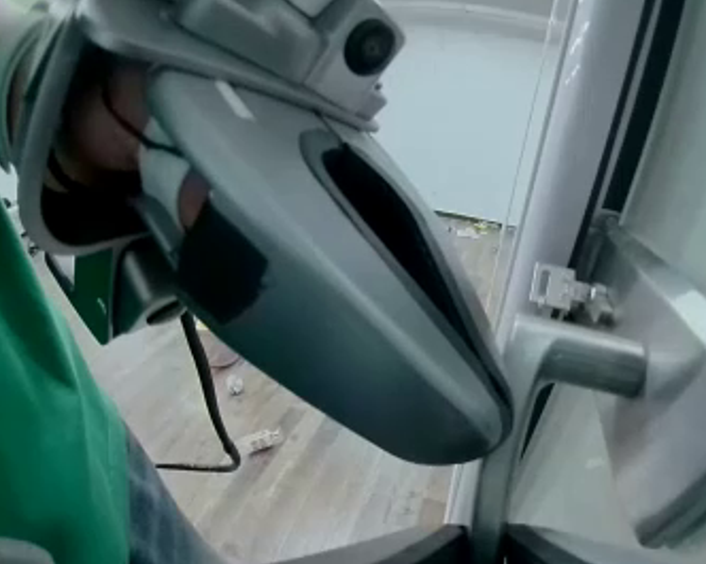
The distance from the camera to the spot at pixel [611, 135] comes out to 0.139 m.
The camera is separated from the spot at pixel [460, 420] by 0.060 m.
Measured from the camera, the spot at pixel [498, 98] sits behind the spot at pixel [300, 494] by 2.688 m.
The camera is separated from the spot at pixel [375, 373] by 0.062 m.
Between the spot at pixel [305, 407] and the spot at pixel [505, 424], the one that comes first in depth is the spot at pixel [505, 424].
